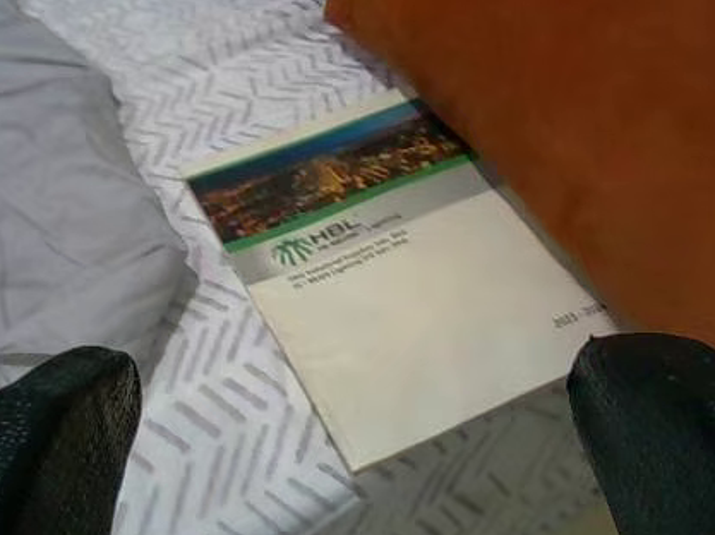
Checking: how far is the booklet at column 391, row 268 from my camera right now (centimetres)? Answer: 43.6cm
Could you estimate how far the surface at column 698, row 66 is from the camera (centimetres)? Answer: 35.4cm
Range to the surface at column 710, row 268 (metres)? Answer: 0.345m
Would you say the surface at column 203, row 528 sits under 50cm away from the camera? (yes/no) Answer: Yes
